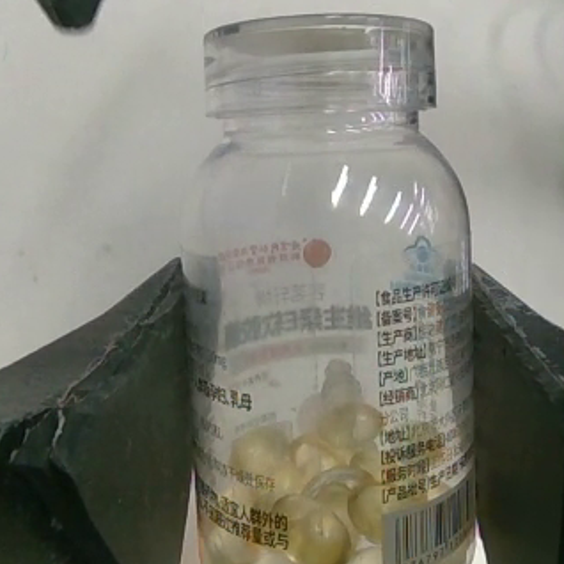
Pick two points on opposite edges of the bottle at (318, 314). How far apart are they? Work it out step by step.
Real size: about 4.6 cm
Edges: (188, 317), (468, 311)
Size in pixels = sqrt((468 - 188)^2 + (317 - 311)^2) = 280 px
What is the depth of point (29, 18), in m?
0.430
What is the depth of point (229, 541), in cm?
11.0
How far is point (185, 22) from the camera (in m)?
0.447
